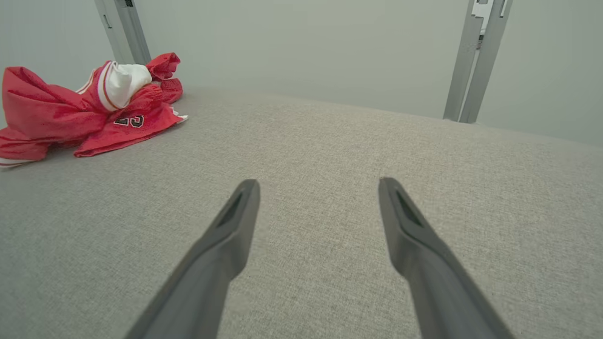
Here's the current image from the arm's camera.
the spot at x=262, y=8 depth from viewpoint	0.766 metres
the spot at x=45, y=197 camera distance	0.327 metres
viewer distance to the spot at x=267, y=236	0.256 metres
